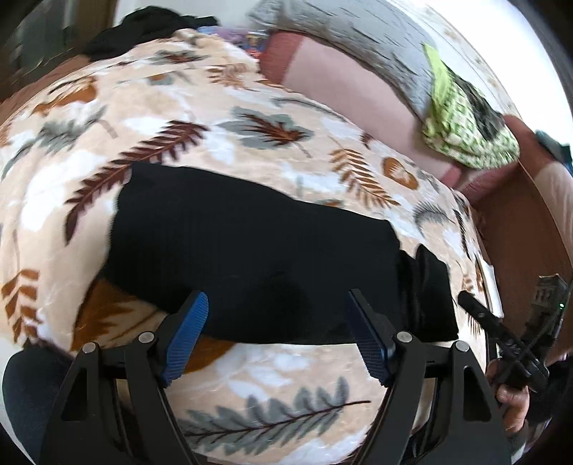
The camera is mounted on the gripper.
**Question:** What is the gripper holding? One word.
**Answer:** Nothing

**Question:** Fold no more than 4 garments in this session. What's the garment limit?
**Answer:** The limit is 4 garments for this session.

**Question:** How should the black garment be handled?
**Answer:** Grip it by an edge and smooth out the wrinkles before folding it.

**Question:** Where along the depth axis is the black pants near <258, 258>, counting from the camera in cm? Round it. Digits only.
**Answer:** 16

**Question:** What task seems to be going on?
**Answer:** Folding clothes on a bed

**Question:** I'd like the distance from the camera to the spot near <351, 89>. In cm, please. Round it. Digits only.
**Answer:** 49

